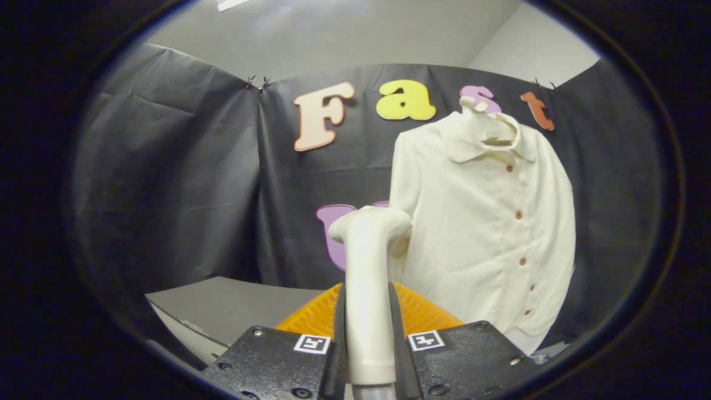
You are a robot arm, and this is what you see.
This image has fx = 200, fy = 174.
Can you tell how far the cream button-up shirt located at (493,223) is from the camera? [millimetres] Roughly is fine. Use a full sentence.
The distance between the lens and the cream button-up shirt located at (493,223) is 275 millimetres.

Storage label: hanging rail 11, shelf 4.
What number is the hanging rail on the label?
The hanging rail is number 11.

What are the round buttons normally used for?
Fastening clothing

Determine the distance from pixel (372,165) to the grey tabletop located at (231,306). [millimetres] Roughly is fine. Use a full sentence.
A string stretched from pixel (372,165) to the grey tabletop located at (231,306) would measure 628 millimetres.

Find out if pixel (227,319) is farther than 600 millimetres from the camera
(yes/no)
No

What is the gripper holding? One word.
Steamer

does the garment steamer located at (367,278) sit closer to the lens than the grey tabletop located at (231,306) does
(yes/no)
Yes

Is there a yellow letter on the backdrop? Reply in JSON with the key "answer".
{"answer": "yes"}

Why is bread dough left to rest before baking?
Resting gives the yeast time to make gas so the dough rises.

